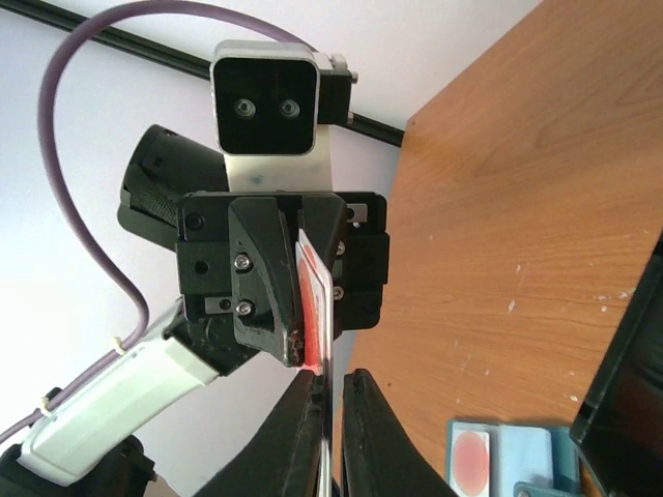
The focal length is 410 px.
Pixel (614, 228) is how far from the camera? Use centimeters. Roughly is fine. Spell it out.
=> Thirty-one centimetres
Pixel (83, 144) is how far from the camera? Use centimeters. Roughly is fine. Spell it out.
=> Seventy-seven centimetres
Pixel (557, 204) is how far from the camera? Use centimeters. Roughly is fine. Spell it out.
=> Thirty-seven centimetres
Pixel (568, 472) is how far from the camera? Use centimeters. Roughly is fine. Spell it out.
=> Twenty-eight centimetres
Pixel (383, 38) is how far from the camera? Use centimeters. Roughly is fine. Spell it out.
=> Sixty-three centimetres
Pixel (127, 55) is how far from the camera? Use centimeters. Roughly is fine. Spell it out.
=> Eighty-one centimetres
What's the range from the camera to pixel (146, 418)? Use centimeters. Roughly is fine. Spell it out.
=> Thirty-two centimetres
